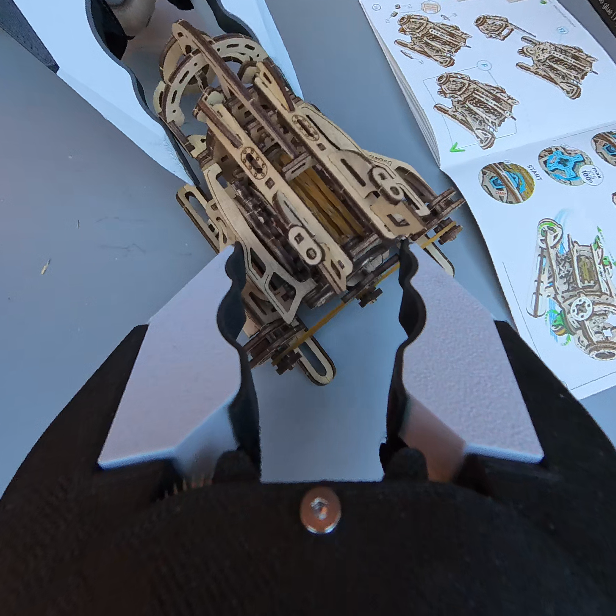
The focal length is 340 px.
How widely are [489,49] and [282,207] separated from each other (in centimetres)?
21.9

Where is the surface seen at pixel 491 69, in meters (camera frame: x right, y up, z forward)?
(0.125, 0.163, 0.209)

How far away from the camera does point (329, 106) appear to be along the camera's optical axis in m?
0.215

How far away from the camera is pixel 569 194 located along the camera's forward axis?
19.1 cm

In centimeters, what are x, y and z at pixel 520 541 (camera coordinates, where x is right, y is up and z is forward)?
(2.9, -3.2, 4.9)

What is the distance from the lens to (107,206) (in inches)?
8.03

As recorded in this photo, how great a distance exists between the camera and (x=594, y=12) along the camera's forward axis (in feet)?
0.752

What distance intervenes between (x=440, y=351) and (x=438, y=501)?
36 millimetres

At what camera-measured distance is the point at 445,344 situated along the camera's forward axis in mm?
83

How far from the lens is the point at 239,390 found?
0.249 feet

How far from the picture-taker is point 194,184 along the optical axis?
16.2cm

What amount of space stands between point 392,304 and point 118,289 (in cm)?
15.2

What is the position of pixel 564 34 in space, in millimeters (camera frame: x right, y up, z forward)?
(183, 196, 214)

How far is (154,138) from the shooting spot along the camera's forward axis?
0.146 meters

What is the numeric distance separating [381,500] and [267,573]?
1.8 centimetres

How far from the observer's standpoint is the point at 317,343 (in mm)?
176
